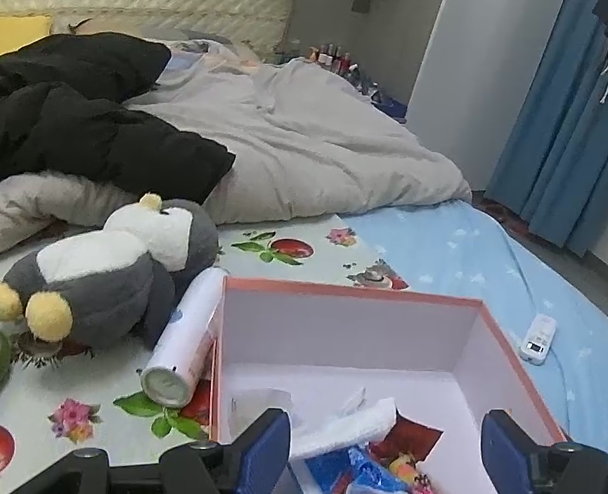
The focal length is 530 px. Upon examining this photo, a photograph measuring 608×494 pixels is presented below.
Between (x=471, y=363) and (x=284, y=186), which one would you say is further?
(x=284, y=186)

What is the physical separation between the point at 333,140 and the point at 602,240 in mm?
1836

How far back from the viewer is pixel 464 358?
634mm

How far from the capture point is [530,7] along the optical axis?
6.895 ft

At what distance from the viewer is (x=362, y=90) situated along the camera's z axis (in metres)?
2.14

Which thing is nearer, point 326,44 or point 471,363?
point 471,363

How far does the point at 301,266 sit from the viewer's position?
32.48 inches

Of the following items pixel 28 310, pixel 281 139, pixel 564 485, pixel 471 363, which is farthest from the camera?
pixel 281 139

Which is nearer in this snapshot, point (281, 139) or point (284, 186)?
point (284, 186)

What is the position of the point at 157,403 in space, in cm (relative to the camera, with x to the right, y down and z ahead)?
(-16.6, 16.7, 54.6)

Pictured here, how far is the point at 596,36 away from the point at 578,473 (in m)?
2.61

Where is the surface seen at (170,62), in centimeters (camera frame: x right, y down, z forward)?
(-33.5, -45.1, 120.6)

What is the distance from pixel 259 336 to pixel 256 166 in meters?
0.39

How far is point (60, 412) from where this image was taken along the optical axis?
1.650 feet

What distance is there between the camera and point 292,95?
4.360ft

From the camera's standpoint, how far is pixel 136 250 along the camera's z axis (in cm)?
61.0

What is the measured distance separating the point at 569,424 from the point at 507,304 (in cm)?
28.2

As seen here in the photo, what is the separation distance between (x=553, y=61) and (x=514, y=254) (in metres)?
1.75

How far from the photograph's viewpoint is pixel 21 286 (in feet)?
1.78

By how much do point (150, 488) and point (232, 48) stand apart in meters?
1.90

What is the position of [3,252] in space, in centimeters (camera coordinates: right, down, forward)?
(-45.8, -0.3, 70.6)

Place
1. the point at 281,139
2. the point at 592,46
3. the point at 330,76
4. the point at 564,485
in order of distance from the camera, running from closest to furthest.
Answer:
the point at 564,485 → the point at 281,139 → the point at 330,76 → the point at 592,46

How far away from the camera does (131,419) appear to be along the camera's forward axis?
0.52 meters
